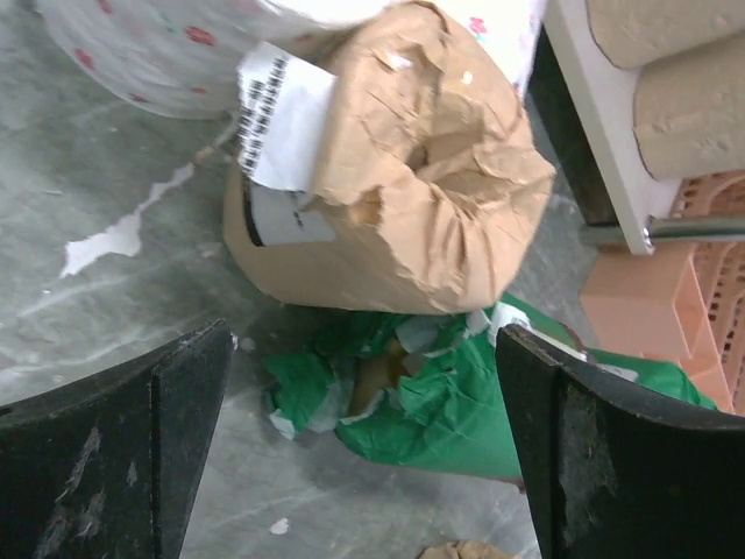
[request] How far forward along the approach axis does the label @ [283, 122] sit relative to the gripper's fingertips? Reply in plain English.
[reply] In the pointing direction, the distance still to close between the jaws and the label @ [283, 122] is 0.039 m.
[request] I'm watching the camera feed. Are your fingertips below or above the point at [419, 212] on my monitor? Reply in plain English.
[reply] The fingertips appear below the point at [419, 212] in the image.
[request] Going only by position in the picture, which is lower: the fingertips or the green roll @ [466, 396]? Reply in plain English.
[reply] The green roll @ [466, 396] is lower in the picture.
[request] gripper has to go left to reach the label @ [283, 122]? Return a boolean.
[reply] true
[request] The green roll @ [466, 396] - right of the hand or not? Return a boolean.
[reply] true
